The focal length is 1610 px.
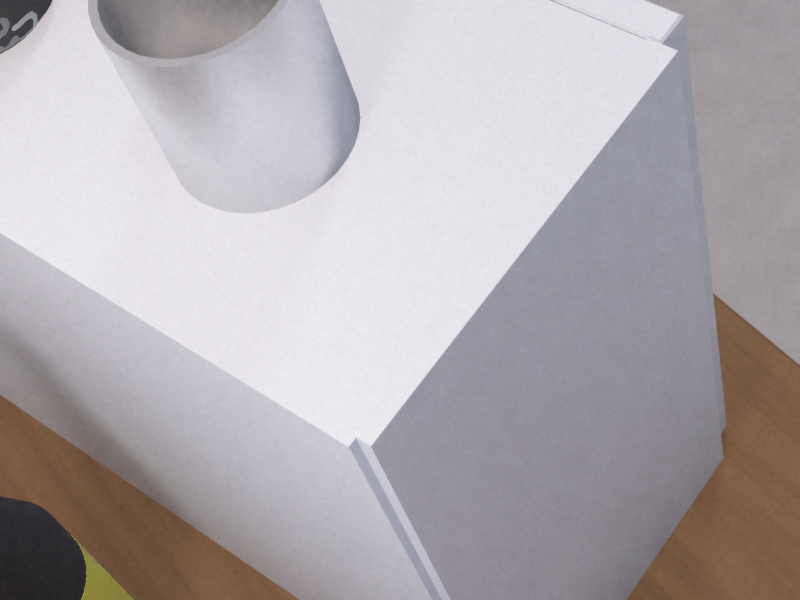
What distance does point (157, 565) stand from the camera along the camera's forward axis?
0.808 metres

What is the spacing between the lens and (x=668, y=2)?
6.947 ft

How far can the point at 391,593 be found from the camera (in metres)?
0.615

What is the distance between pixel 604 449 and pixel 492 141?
0.165 metres

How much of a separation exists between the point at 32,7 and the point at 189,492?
0.819 feet

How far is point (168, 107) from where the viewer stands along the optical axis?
48.3 cm

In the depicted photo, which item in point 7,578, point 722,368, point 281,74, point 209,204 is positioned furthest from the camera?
point 722,368

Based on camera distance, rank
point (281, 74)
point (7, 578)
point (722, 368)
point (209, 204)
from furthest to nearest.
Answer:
1. point (722, 368)
2. point (7, 578)
3. point (209, 204)
4. point (281, 74)

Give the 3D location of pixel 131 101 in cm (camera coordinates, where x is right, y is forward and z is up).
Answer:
(-9.4, 56.3, 7.0)

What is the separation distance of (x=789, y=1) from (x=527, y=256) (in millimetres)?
1684

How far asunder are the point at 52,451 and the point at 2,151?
325mm

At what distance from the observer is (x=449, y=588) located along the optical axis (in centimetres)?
56.7

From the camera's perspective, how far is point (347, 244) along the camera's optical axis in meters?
0.511

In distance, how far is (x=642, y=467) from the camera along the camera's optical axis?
680 mm

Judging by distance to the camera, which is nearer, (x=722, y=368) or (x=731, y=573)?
(x=731, y=573)

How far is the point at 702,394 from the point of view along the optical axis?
70.2 centimetres

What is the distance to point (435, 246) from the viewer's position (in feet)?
1.650

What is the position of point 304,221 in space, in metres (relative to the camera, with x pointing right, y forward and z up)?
(-0.031, 0.519, 0.025)

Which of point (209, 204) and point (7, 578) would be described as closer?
point (209, 204)

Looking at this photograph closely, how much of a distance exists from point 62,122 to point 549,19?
17.4 centimetres

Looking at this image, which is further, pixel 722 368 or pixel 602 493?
pixel 722 368

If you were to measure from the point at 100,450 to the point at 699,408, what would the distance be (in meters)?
0.301

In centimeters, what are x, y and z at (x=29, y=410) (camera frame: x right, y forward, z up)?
(-19.8, 86.0, -5.9)
